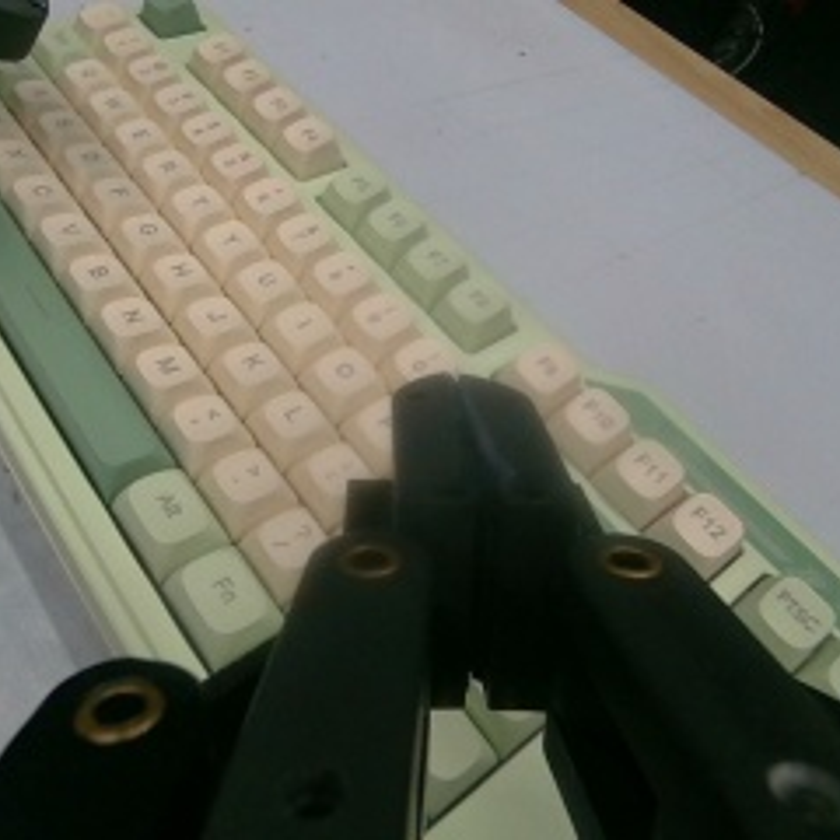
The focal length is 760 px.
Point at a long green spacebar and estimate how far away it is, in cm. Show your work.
Location: (113, 442)
Opposite edges: (15, 348), (71, 311)
Size in pixels = sqrt((71 - 15)^2 + (348 - 311)^2) = 67 px
Real size: about 1.6 cm
Distance = focal length * real size / size in pixels = 760 * 1.6 / 67 = 18.1 cm
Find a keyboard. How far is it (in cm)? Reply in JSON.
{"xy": [190, 288], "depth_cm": 20.6}
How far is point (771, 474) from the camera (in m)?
0.252
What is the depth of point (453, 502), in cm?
8.2
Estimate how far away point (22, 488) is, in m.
0.181
